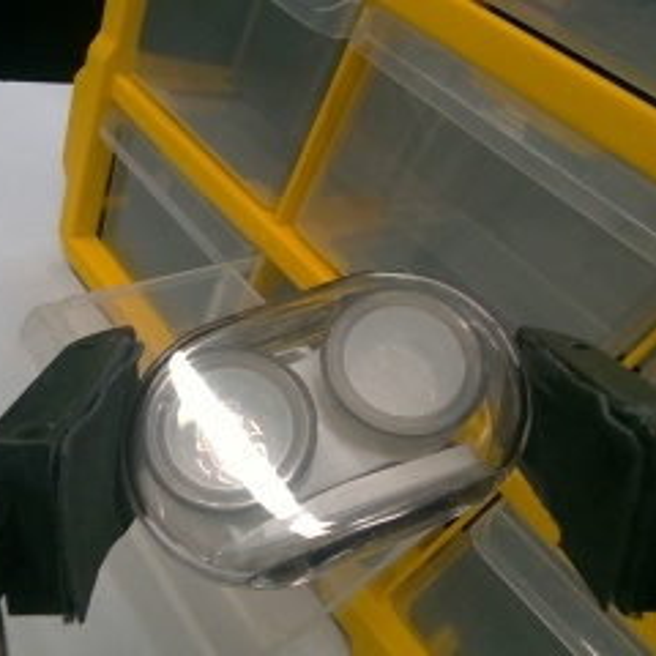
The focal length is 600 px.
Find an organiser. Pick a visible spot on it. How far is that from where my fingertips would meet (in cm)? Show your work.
Where the fingertips would meet: at (322, 362), depth: about 11.2 cm
Organiser: at (463, 195), depth: about 17.6 cm
Forward = object depth - fingertip depth = 17.6 - 11.2 = 6.4 cm
Right of the fingertips: about 4.7 cm
Down from the fingertips: about -4.6 cm
Distance = sqrt(forward^2 + right^2 + down^2) = sqrt(6.4^2 + 4.7^2 + (-4.6)^2) = 9.2 cm
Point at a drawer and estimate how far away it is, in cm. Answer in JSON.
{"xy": [168, 236], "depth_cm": 28.3}
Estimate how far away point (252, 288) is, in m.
0.236
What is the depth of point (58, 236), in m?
0.366
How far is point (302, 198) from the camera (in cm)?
22.1
